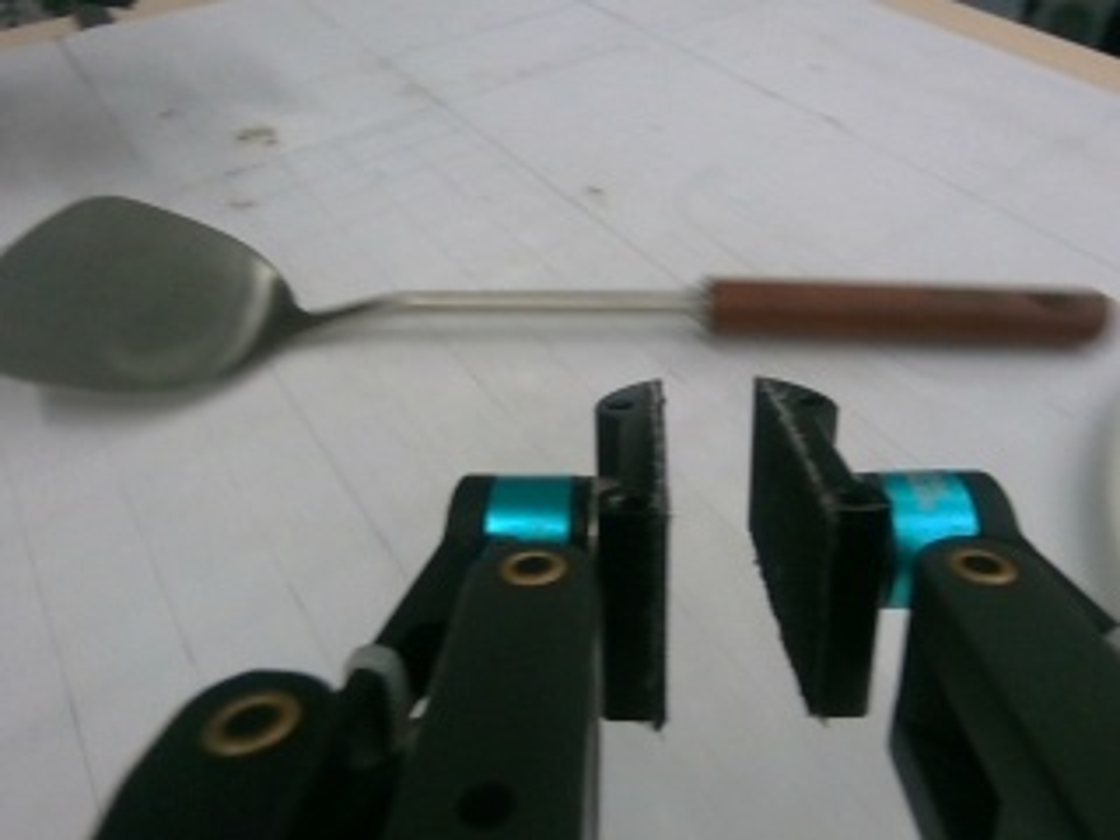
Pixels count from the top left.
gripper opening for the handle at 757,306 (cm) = 1.7
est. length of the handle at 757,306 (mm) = 119
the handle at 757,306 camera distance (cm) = 22.5
